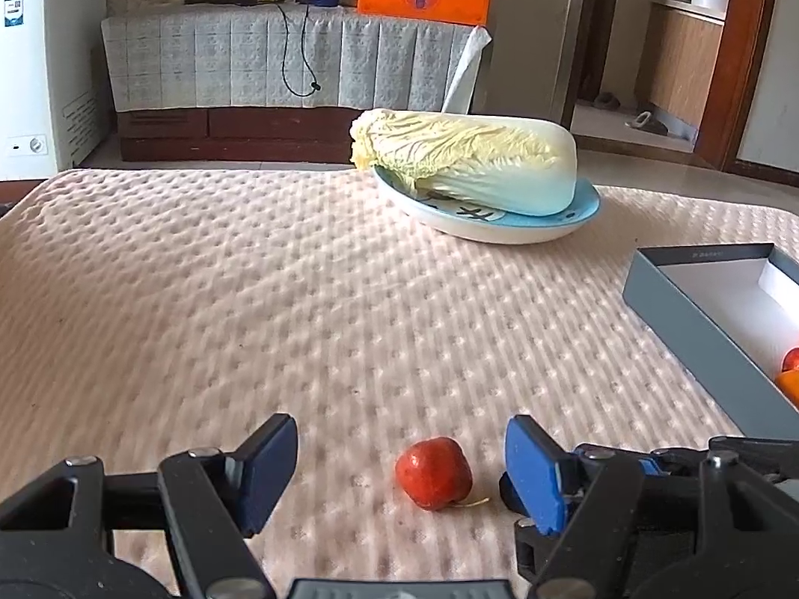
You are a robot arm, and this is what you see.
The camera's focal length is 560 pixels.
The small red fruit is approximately 1.2 in in width.
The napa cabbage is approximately 3.1 in in width.
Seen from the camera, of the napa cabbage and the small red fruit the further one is the napa cabbage.
